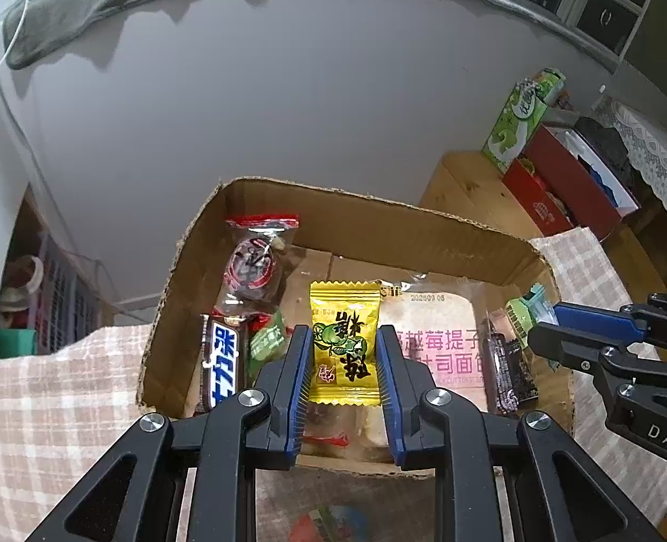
Tell me how far into the scene point <258, 153> sits, measured from the camera. -> roughly 614 mm
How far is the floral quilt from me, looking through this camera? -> no floral quilt visible
yellow packet visible? Yes or no? -> yes
